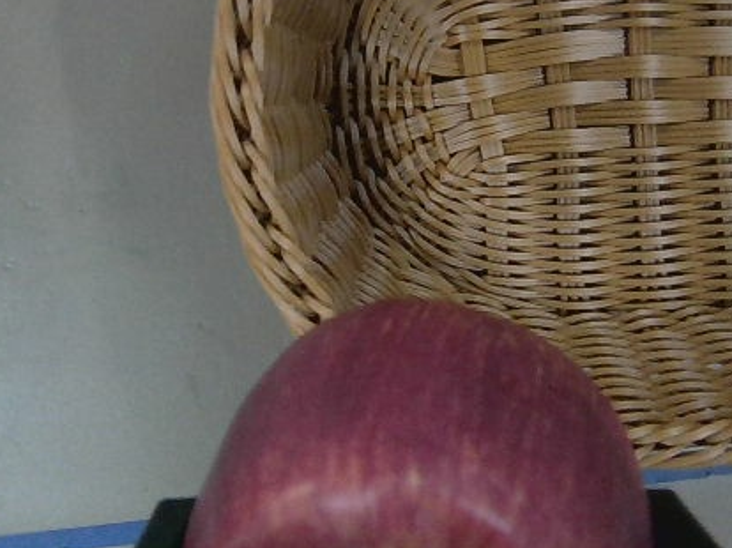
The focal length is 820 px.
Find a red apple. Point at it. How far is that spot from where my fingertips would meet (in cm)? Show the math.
Where the fingertips would meet: at (410, 522), depth: about 16.0 cm
Red apple: at (423, 487), depth: about 11.0 cm
Ahead = object depth - fingertip depth = 11.0 - 16.0 = -5.0 cm
Right of the fingertips: about -0.2 cm
Down from the fingertips: about -2.3 cm
Total distance = sqrt(ahead^2 + right^2 + down^2) = sqrt((-5.0)^2 + (-0.2)^2 + (-2.3)^2) = 5.5 cm
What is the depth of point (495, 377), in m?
0.126
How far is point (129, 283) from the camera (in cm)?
31.6
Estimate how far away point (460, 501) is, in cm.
10.9
